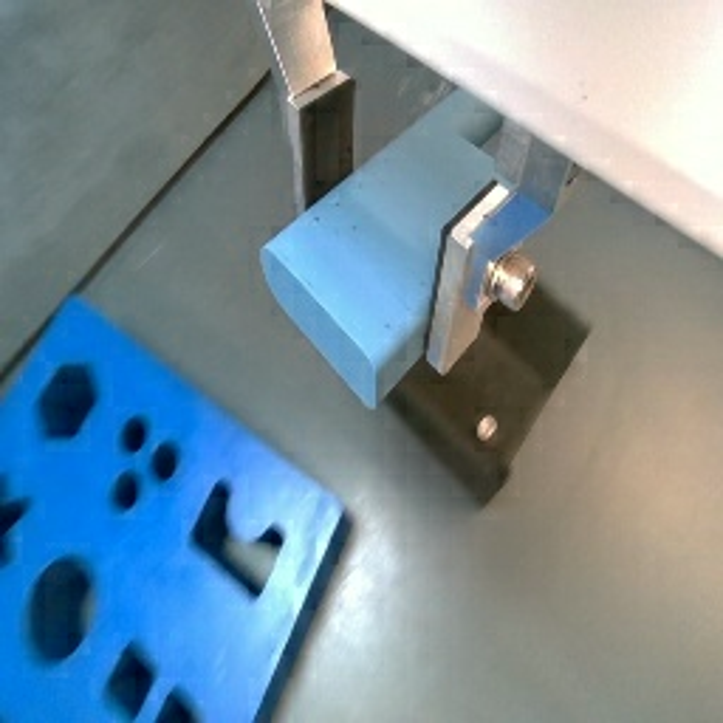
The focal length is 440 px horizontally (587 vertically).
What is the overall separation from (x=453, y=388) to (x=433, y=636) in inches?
4.74

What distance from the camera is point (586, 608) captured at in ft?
0.873

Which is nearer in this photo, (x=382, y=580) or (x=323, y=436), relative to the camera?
(x=382, y=580)

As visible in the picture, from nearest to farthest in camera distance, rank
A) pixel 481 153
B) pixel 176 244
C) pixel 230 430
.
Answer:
pixel 481 153
pixel 230 430
pixel 176 244

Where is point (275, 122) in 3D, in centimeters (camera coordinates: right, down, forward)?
(-7.1, -16.4, 39.9)

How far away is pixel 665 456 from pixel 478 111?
0.726 ft

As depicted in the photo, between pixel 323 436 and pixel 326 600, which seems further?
pixel 323 436

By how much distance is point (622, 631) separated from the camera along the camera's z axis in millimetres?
261

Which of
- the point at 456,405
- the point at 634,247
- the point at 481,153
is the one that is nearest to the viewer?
the point at 481,153

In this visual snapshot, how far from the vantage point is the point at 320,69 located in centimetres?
14.1

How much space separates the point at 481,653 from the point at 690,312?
0.754 ft

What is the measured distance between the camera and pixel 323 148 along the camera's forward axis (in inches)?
5.93

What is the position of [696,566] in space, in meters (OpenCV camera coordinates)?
(0.208, 0.092, 0.266)

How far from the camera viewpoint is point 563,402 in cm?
30.2

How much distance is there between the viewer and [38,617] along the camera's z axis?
0.260 m

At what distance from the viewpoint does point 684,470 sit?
0.281m

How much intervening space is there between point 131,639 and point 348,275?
0.694 ft

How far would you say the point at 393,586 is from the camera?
28.2cm

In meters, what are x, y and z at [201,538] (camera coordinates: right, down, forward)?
(-0.091, 0.078, 0.265)

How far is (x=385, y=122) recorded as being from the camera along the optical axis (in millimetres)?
385

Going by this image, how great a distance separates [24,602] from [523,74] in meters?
0.320

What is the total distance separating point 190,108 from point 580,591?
0.408 meters

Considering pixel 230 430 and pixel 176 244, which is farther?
pixel 176 244
